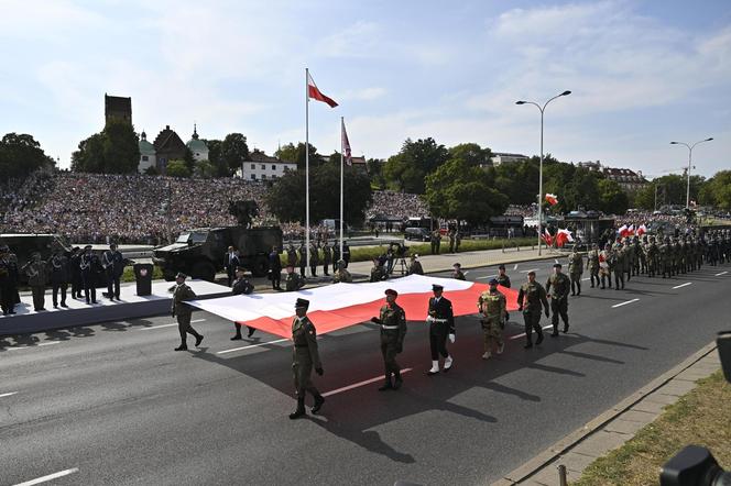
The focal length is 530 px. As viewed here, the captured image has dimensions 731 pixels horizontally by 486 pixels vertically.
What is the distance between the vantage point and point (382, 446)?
746 centimetres

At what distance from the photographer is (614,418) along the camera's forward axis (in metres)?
8.17

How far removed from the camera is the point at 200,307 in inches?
487

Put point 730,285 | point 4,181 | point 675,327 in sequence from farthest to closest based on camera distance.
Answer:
point 4,181
point 730,285
point 675,327

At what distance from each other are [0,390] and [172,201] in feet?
194

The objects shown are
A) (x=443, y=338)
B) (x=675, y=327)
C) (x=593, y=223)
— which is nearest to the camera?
(x=443, y=338)

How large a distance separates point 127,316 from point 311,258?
47.4 ft

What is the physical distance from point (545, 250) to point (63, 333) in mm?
40759

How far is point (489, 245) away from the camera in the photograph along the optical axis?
4916 centimetres

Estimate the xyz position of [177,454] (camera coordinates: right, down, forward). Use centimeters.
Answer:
(-260, 294, 729)

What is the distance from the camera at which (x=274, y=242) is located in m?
27.6

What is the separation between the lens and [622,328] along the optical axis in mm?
15117

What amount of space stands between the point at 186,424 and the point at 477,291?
915 cm

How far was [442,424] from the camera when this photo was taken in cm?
825

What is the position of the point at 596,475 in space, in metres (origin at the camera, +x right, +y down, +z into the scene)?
(2.72, 2.75, 6.21)

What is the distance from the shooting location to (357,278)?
1078 inches

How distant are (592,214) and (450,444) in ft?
215

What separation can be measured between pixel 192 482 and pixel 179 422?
2127 millimetres

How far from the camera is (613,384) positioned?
10148 mm

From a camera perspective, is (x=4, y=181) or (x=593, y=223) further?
(x=4, y=181)

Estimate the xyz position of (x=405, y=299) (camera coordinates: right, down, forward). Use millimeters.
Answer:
(1017, 1435, 13312)

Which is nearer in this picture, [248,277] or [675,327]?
[675,327]

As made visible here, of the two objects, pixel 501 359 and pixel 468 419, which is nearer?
pixel 468 419
